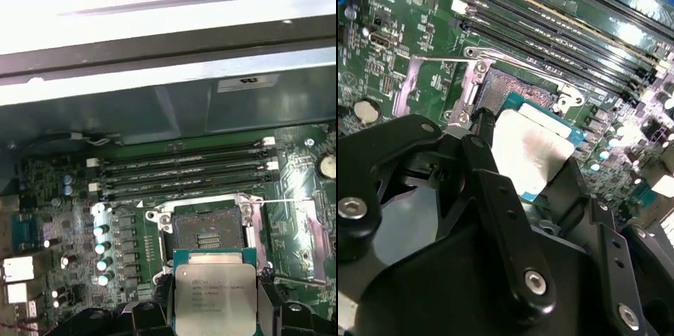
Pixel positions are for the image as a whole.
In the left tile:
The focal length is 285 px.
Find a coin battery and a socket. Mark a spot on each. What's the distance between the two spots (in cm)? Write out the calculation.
Coin battery: pixel (329, 166), depth: about 24.5 cm
Socket: pixel (203, 232), depth: about 24.5 cm
Difference across the image: about 12.3 cm
Depth difference = 24.5 - 24.5 = 0.0 cm
Distance = sqrt(difference across the image^2 + depth difference^2) = sqrt(12.3^2 + 0.0^2) = 12.3 cm
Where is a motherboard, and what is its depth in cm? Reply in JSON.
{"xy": [64, 214], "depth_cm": 24.9}
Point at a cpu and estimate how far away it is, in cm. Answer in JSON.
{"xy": [216, 288], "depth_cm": 14.7}
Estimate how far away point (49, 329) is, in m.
0.24
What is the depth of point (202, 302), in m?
0.15
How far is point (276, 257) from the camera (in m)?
0.24
